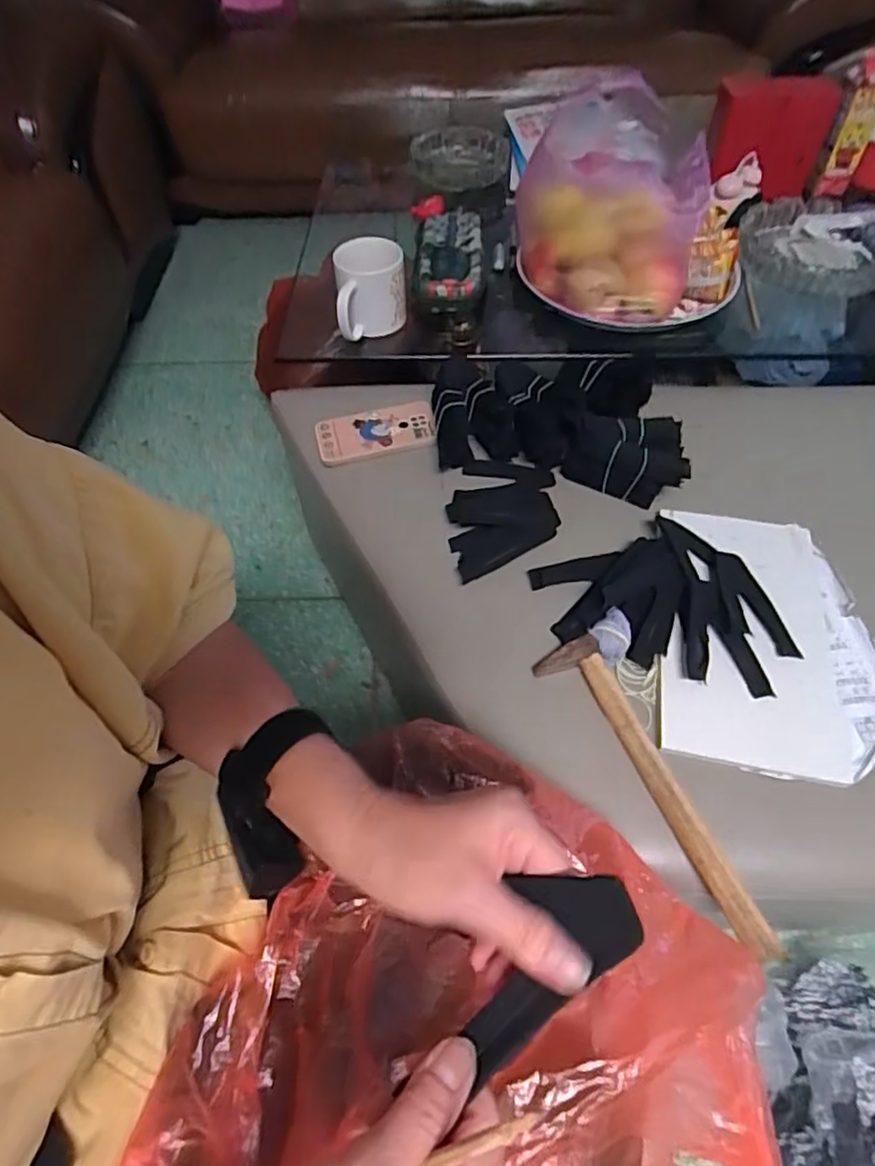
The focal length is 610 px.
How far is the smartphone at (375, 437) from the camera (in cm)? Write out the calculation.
Edge pixels: (316, 445), (433, 421)
Actual size parallel to the image plane ~ 15.1 cm
Size in pixels = sqrt((433 - 316)**2 + (445 - 421)**2) = 119 px
Depth = focal length * actual size / size in pixels = 610 * 15.1 / 119 = 77.4 cm
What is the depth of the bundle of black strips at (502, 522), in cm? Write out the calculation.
Edge pixels: (472, 460), (472, 582)
Actual size parallel to the image plane ~ 13.8 cm
Size in pixels = 582 - 460 = 122 px
Depth = focal length * actual size / size in pixels = 610 * 13.8 / 122 = 69.0 cm
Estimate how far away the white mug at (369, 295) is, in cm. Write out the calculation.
Edge pixels: (369, 236), (369, 339)
Actual size parallel to the image plane ~ 13.4 cm
Size in pixels = 339 - 236 = 103 px
Depth = focal length * actual size / size in pixels = 610 * 13.4 / 103 = 79.4 cm
